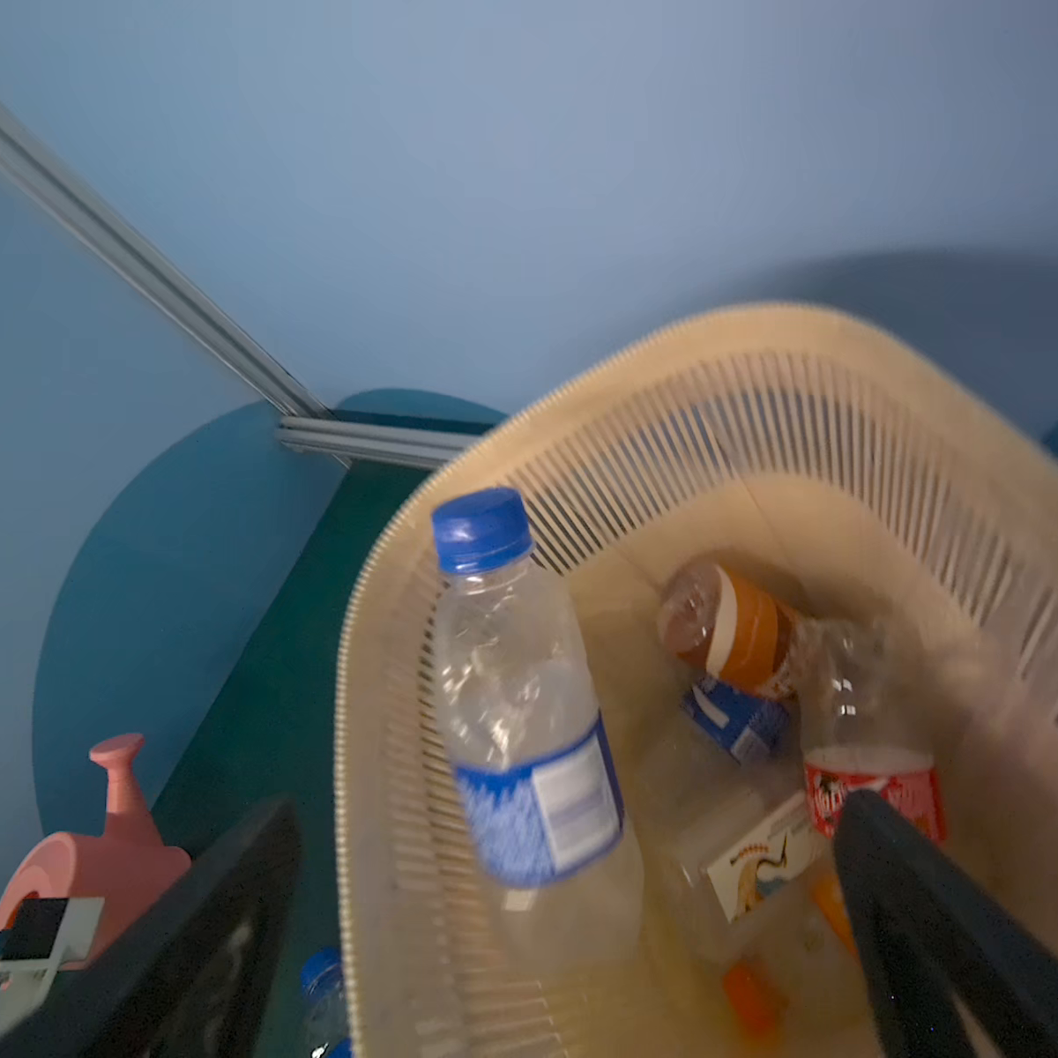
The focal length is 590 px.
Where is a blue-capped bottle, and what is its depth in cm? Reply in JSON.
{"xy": [558, 853], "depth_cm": 21.1}
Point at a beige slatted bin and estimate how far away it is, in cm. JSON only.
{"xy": [770, 438], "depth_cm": 28.4}
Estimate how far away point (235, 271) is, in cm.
57.4
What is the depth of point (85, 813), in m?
0.645
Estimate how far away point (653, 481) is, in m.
0.307
